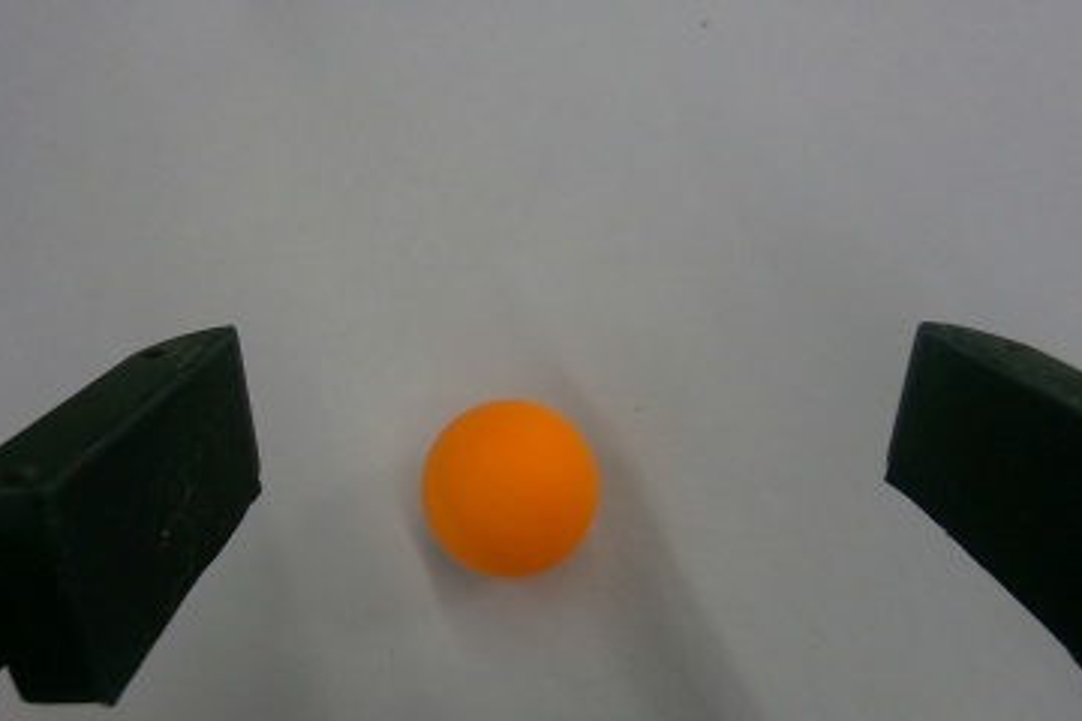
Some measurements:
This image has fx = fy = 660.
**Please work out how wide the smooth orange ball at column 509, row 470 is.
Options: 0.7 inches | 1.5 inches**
1.5 inches

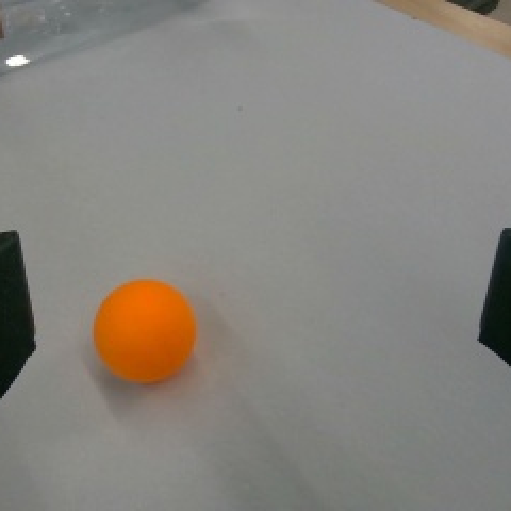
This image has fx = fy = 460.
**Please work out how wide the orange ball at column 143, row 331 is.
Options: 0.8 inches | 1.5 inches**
1.5 inches

